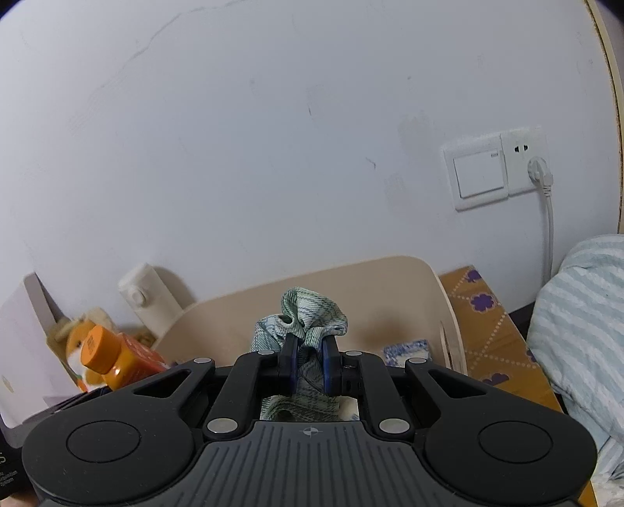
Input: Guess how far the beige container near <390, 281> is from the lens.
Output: About 27 cm.
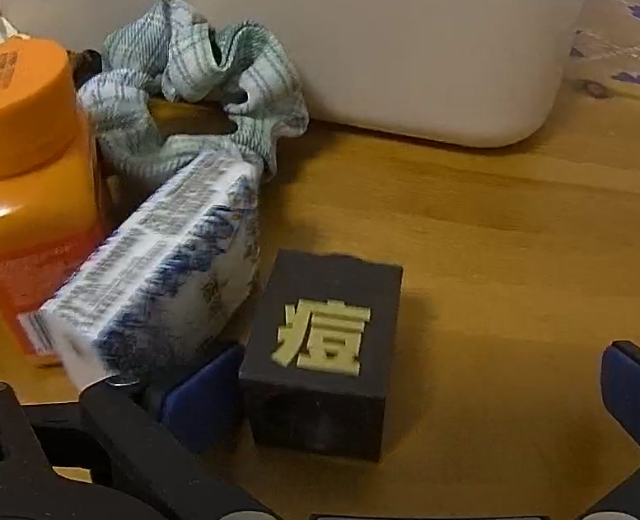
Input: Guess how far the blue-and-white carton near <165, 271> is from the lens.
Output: About 13 cm.
